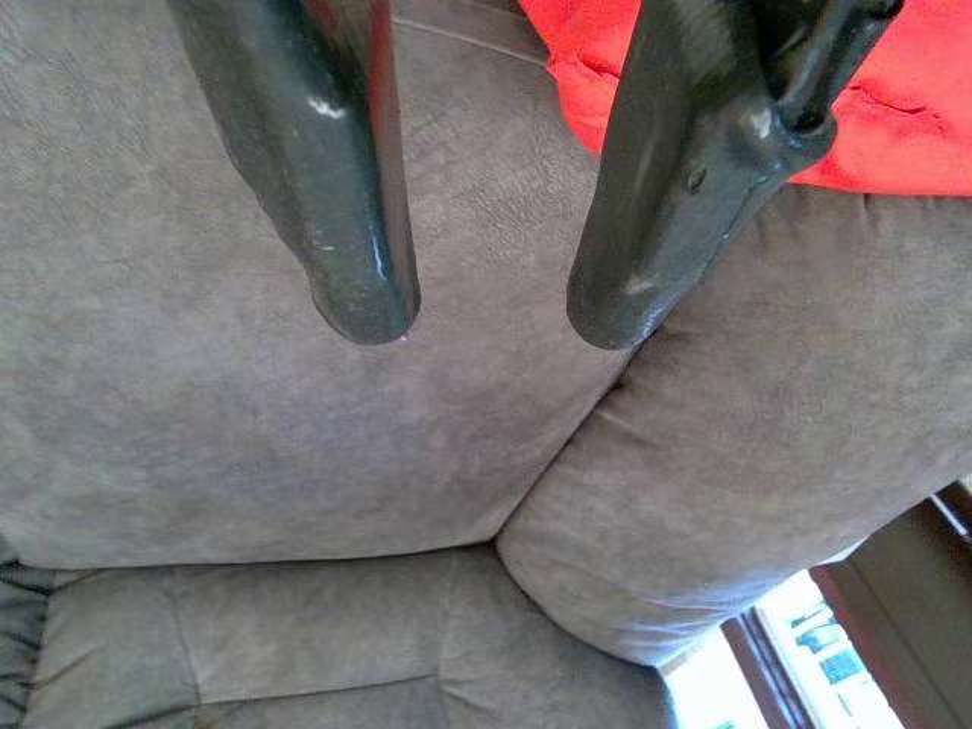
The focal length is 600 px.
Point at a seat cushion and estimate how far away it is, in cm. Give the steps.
Position in the image: (427, 641)
Opposite edges: (44, 637), (573, 637)
Span in pixels = 573 - 44 = 529 px
Physical span ≈ 52.3 cm
Depth = focal length × physical span / span in pixels = 600 × 52.3 / 529 = 59.3 cm
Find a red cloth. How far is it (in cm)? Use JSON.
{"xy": [902, 113], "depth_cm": 27.0}
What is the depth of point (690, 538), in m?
0.514
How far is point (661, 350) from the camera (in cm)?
45.2
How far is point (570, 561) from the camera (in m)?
0.614
